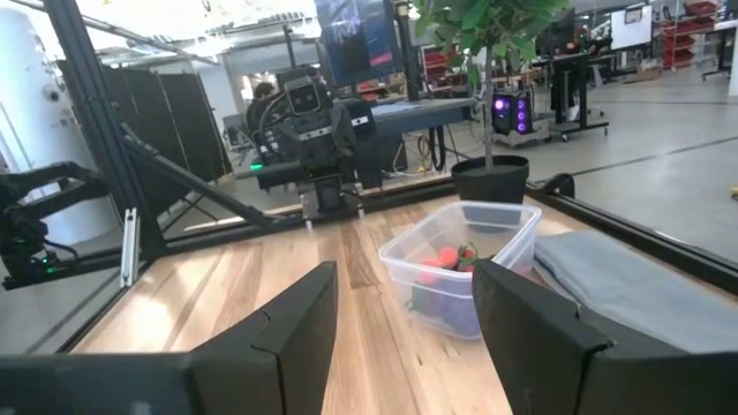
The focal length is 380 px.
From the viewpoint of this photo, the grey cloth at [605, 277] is 40cm away.
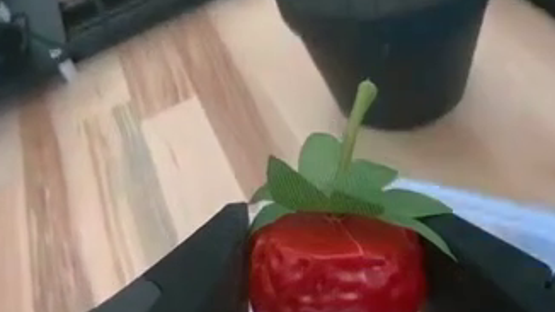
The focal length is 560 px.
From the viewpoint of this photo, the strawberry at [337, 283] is 9cm away.
